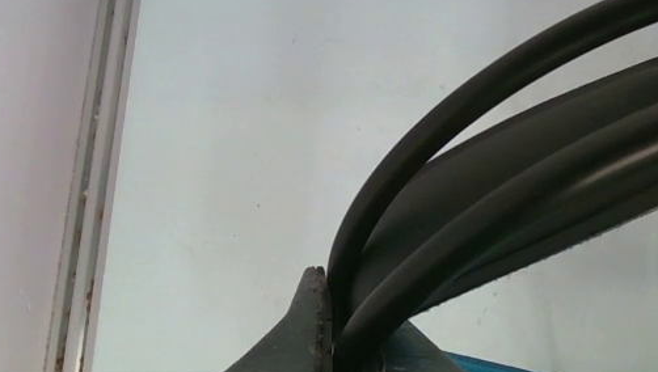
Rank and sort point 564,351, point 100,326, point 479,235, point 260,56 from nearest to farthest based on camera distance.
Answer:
point 479,235 < point 564,351 < point 100,326 < point 260,56

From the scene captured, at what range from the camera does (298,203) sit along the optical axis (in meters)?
0.515

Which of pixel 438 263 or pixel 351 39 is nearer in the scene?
pixel 438 263

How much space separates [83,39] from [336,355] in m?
0.613

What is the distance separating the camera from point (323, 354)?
0.090 meters

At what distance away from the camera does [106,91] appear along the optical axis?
595mm

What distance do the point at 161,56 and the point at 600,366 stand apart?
0.493 m

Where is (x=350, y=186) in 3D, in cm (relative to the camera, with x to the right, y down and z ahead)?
(2.0, 0.1, 51.1)

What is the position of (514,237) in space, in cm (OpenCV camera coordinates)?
(2.9, 0.8, 8.7)

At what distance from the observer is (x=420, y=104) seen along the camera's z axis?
0.519 m

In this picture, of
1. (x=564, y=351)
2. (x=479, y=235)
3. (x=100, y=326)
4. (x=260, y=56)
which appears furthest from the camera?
(x=260, y=56)

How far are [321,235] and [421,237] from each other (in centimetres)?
40.1

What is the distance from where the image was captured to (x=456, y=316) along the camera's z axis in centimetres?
46.7

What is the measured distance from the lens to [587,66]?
19.78 inches

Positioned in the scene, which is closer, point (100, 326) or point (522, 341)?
point (522, 341)

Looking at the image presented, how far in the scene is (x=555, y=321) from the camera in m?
0.454

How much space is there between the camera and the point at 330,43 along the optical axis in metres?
0.549

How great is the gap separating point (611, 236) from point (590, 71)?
151mm

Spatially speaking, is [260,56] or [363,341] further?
[260,56]

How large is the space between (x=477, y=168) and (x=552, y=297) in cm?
40.2

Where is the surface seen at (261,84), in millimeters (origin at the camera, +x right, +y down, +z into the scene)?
(-64, -97, 550)

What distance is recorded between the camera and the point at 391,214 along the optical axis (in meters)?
0.113

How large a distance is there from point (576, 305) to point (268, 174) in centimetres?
29.3
